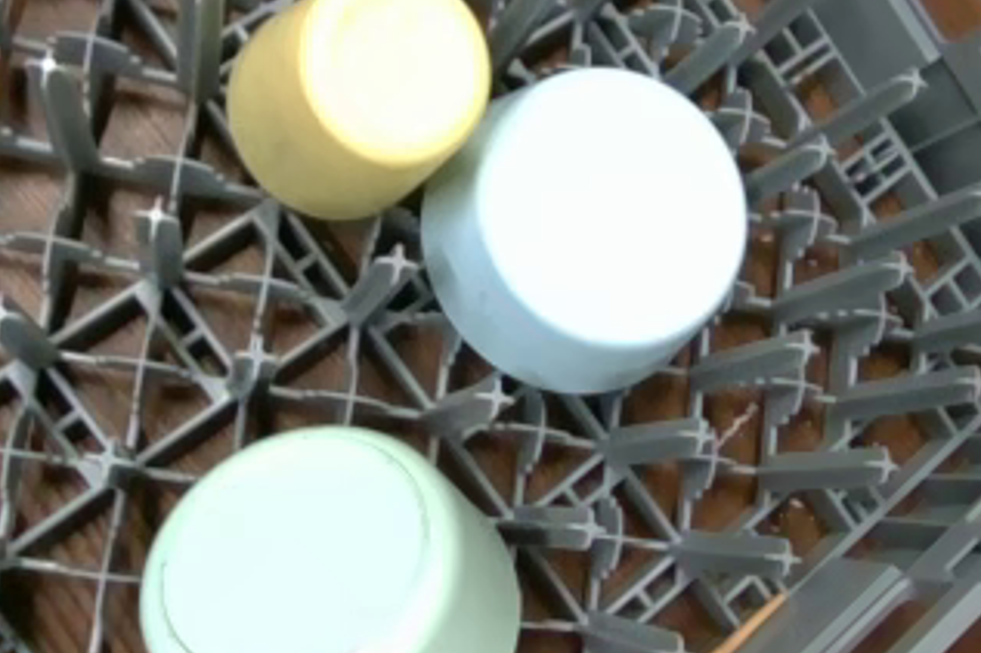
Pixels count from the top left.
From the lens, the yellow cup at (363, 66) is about 28.5 centimetres away.
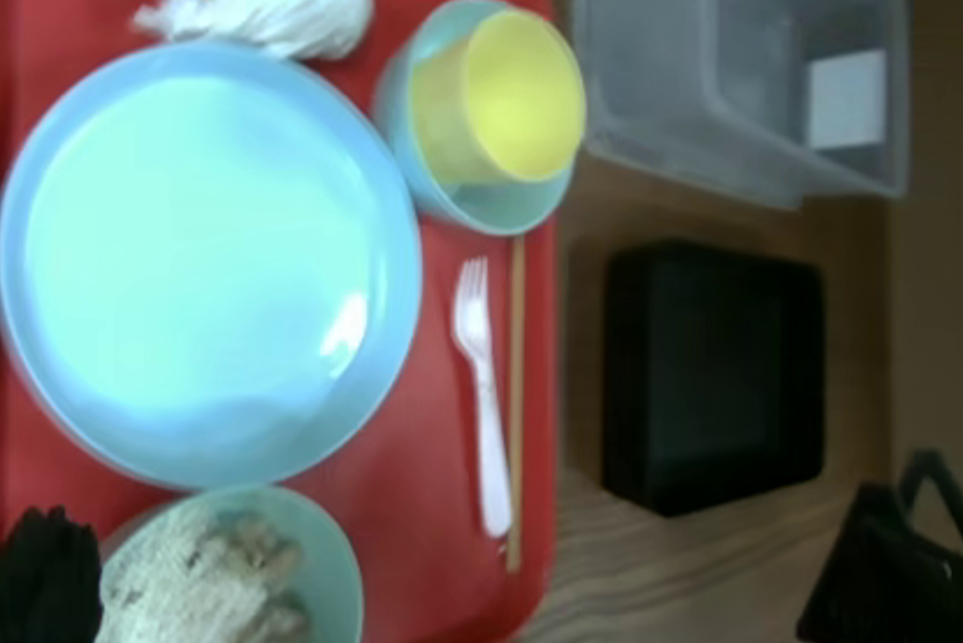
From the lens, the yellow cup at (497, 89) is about 32.6 centimetres away.
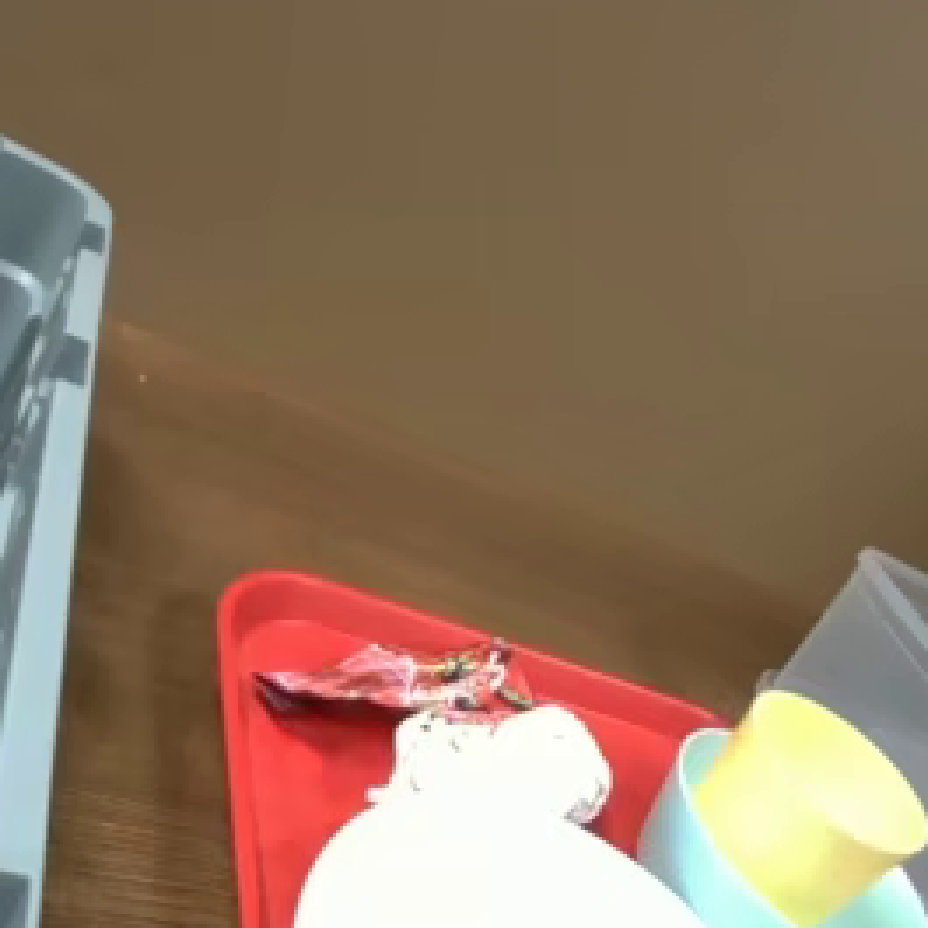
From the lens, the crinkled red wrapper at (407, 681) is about 43.9 centimetres away.
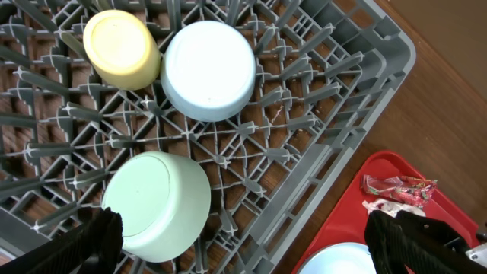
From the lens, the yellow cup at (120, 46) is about 22.0 centimetres away.
